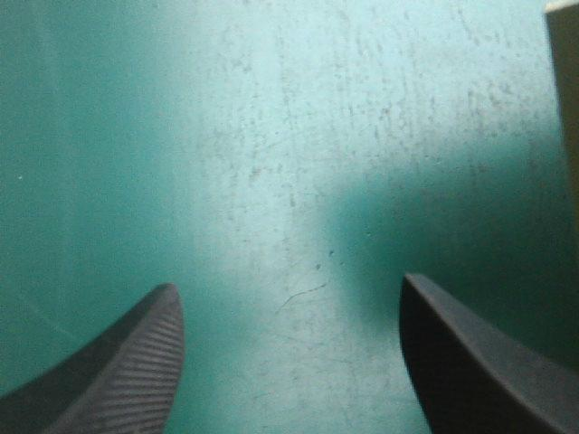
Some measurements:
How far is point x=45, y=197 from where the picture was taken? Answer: 283 mm
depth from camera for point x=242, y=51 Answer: 325 mm
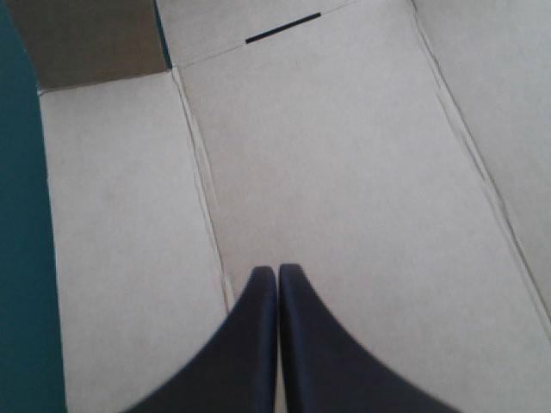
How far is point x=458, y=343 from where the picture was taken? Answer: 236 mm
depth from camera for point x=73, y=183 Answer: 310 mm
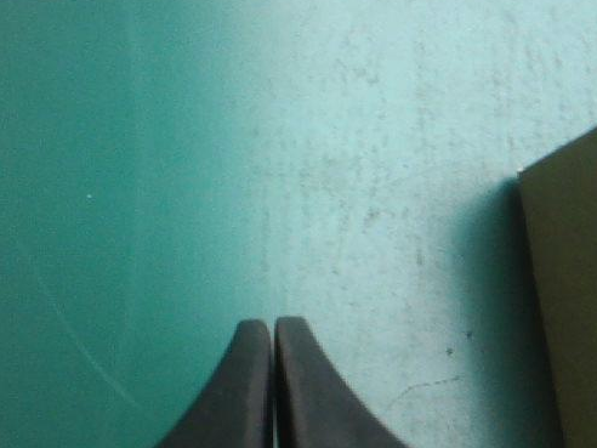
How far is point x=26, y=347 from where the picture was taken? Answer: 287 mm
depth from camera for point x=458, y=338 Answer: 308 mm
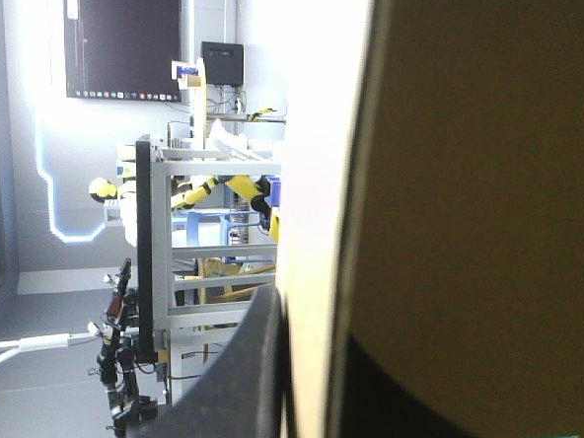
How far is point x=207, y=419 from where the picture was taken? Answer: 67 mm
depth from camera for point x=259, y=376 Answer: 79 mm
